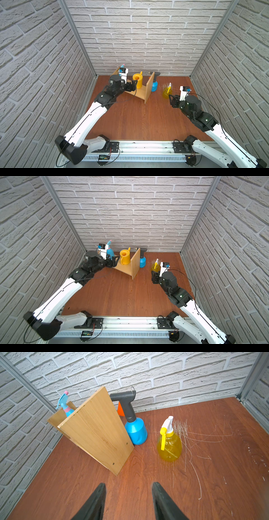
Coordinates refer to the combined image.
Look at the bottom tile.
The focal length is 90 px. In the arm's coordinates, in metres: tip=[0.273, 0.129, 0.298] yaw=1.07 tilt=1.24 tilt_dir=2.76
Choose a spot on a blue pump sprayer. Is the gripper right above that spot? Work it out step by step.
Blue pump sprayer: at (136, 430)
Going straight down, the gripper lands at: (160, 516)
Gap right in the picture ≈ -0.038 m
Gap up in the picture ≈ 0.261 m
Picture right, in the arm's axes = (cos(yaw), sin(yaw)) = (cos(1.07), sin(1.07)) = (0.480, 0.877)
Picture up, in the arm's axes = (-sin(yaw), cos(yaw)) = (-0.877, 0.480)
Move = gap right × picture right + gap up × picture up = -0.038 × (0.480, 0.877) + 0.261 × (-0.877, 0.480) = (-0.247, 0.092) m
New position = tip + move = (0.273, 0.129) + (-0.247, 0.092) = (0.026, 0.221) m
Distance to move = √((-0.247)² + 0.092²) = 0.264 m
Lined up (within 0.02 m)? 0.264 ≥ 0.02, so no
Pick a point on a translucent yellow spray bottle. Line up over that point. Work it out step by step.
Translucent yellow spray bottle: at (169, 446)
Going straight down, the gripper lands at: (160, 516)
Gap right in the picture ≈ 0.075 m
Gap up in the picture ≈ 0.167 m
Picture right, in the arm's axes = (cos(yaw), sin(yaw)) = (cos(1.07), sin(1.07)) = (0.480, 0.877)
Picture up, in the arm's axes = (-sin(yaw), cos(yaw)) = (-0.877, 0.480)
Move = gap right × picture right + gap up × picture up = 0.075 × (0.480, 0.877) + 0.167 × (-0.877, 0.480) = (-0.110, 0.146) m
New position = tip + move = (0.273, 0.129) + (-0.110, 0.146) = (0.163, 0.275) m
Distance to move = √((-0.110)² + 0.146²) = 0.183 m
Lined up to begin with (within 0.02 m)? 0.183 ≥ 0.02, so no
